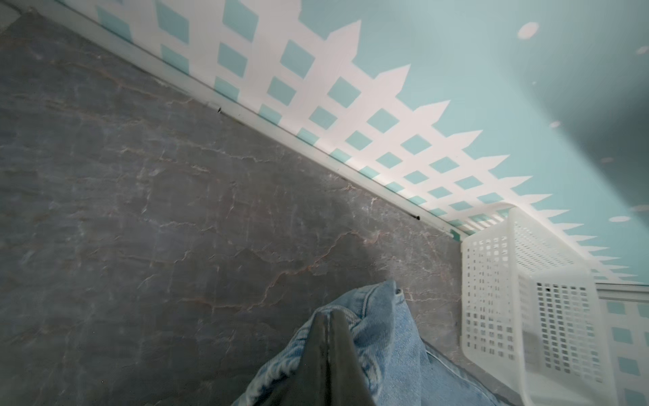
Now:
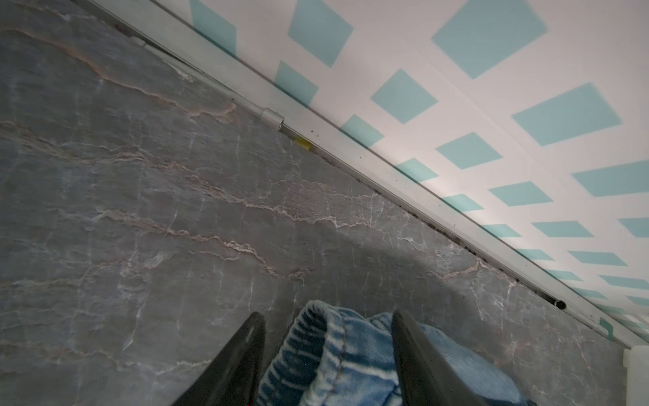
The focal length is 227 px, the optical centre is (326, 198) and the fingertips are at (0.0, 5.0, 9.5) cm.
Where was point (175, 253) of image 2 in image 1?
[165, 170]
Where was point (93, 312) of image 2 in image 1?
[125, 194]
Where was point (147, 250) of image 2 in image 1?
[149, 167]
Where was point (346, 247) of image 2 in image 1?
[262, 172]
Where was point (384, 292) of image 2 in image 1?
[288, 196]
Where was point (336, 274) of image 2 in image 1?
[257, 186]
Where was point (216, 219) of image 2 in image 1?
[186, 154]
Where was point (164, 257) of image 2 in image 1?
[159, 171]
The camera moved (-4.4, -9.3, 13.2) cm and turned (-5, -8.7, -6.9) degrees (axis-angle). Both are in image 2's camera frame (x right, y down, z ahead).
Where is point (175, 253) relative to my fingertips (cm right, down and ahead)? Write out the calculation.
Same point in image 1: (165, 170)
Lens distortion: small
Corrected for the turn = (165, 170) rotated by (5, 8.7, 6.9) degrees = (215, 137)
Shift in y = 137 - 253 = -116 px
Pixels from centre = 137 - 198 = -61 px
Depth = (focal length · move down - pixels from centre · move ahead) / shift = (227 · (-9.3) - (-61) · 13.2) / (-116) = (-2111.1 - (-805.2)) / (-116) = -1305.9 / (-116) = 11.3 cm
Right of the camera = (x - centre x) · depth / focal length = (175 - 326) · 11.3 / 227 = -7.5 cm
Down from the camera = (y - centre y) · depth / focal length = (253 - 198) · 11.3 / 227 = 2.7 cm
From the fingertips = (right, down, depth) - fingertips = (-7.5, 2.7, 11.3) - (0.0, 5.0, 9.5) = (-7.5, -2.3, 1.8) cm
Between the fingers? no
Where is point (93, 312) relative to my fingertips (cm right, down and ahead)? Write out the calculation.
Same point in image 1: (125, 194)
Lens distortion: small
Corrected for the turn = (125, 194) rotated by (5, 8.7, 6.9) degrees = (181, 156)
Shift in y = 156 - 312 = -156 px
Pixels from centre = 156 - 198 = -42 px
Depth = (focal length · move down - pixels from centre · move ahead) / shift = (227 · (-9.3) - (-42) · 13.2) / (-156) = (-2111.1 - (-554.4)) / (-156) = -1556.7 / (-156) = 10.0 cm
Right of the camera ≈ -10.3 cm
Down from the camera ≈ 4.7 cm
From the fingertips = (right, down, depth) - fingertips = (-10.3, 4.7, 10.0) - (0.0, 5.0, 9.5) = (-10.3, -0.3, 0.5) cm
Between the fingers? no
